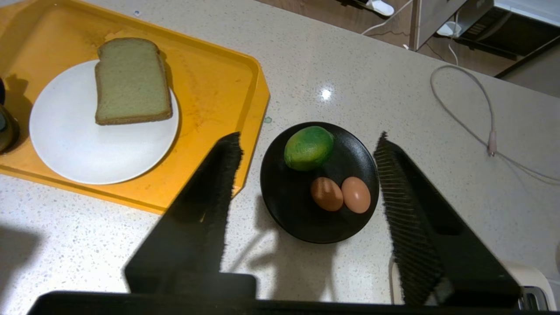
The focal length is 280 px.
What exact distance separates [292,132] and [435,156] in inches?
11.24

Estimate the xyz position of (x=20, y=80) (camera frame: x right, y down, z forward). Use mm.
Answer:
(-407, -121, 433)

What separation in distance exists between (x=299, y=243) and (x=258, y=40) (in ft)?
1.228

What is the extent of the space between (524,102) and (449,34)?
1440mm

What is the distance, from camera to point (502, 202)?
540 millimetres

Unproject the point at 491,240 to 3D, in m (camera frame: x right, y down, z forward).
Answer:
(0.384, 0.152, 0.515)

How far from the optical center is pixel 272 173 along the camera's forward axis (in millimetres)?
458

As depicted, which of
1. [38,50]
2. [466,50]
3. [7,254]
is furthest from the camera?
[466,50]

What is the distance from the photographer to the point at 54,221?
395 mm

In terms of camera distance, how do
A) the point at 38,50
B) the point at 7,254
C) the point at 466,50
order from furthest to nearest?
1. the point at 466,50
2. the point at 38,50
3. the point at 7,254

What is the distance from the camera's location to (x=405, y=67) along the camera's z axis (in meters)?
0.580

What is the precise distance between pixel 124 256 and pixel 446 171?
56.5cm

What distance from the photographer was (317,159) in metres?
0.424

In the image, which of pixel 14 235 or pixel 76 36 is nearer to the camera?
pixel 14 235

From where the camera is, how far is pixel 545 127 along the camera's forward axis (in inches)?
23.93

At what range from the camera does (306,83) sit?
0.528 meters

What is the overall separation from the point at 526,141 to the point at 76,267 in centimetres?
84.2

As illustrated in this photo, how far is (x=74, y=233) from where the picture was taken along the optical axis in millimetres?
396

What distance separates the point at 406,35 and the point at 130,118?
5.816 feet

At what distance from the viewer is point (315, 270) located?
44.5 cm

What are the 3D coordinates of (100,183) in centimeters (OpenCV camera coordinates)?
(-25.9, 3.6, 39.9)

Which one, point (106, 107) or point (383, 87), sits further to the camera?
point (383, 87)

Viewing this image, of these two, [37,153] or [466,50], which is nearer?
[37,153]
